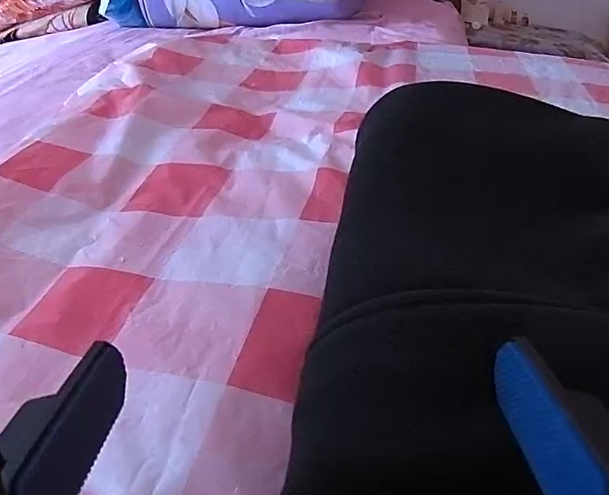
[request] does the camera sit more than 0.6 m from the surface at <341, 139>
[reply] no
